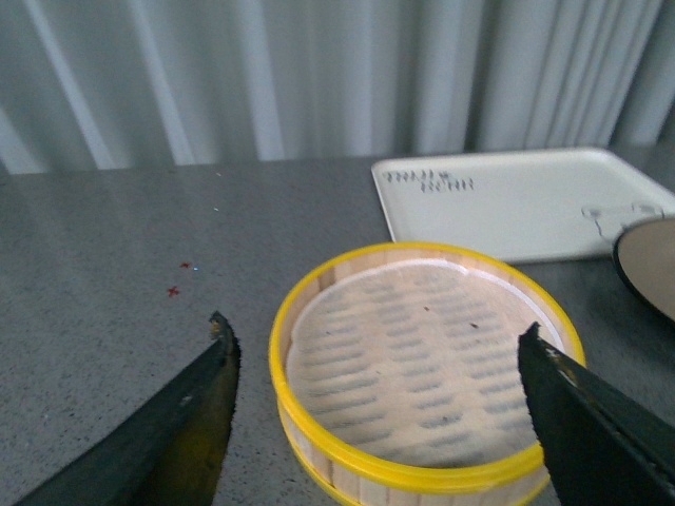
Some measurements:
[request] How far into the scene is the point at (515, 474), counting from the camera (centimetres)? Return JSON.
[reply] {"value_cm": 22.2}
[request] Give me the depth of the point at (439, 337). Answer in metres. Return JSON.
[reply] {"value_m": 0.344}
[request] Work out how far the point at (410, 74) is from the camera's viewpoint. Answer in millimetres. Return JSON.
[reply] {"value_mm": 663}
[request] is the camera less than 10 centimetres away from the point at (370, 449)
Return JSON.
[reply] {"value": false}
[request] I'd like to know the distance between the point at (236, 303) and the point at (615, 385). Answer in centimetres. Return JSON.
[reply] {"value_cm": 34.7}
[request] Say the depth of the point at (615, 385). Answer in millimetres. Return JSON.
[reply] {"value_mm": 335}
